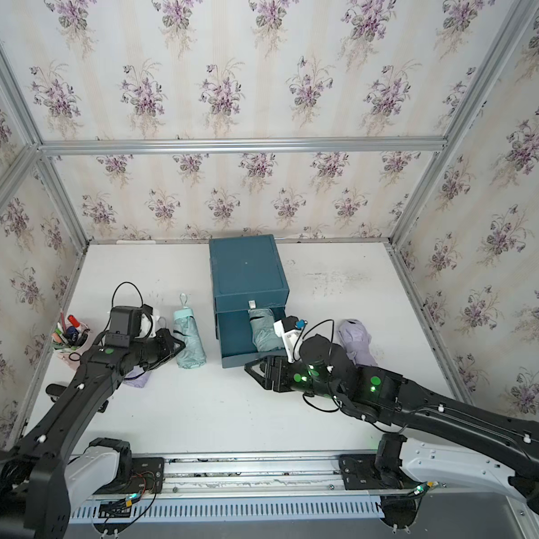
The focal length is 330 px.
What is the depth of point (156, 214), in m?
1.184
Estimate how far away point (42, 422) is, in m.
0.458
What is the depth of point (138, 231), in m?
1.235
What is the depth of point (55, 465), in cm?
40.0
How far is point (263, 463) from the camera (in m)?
0.770
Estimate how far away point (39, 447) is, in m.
0.424
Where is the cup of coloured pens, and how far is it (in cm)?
(68, 330), 87.7 cm
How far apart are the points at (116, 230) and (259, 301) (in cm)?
67.5
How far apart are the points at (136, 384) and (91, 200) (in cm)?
64.4
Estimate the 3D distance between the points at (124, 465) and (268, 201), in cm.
87.6
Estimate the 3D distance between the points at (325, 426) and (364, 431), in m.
0.094
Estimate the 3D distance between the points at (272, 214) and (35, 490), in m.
1.008
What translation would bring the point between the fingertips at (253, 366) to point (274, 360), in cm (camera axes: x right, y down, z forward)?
3.6, -3.3, -7.7
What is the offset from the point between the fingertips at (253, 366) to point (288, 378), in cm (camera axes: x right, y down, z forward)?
5.9, -0.2, -9.1
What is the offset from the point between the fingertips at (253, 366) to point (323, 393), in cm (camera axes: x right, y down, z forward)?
11.4, 1.1, -13.3
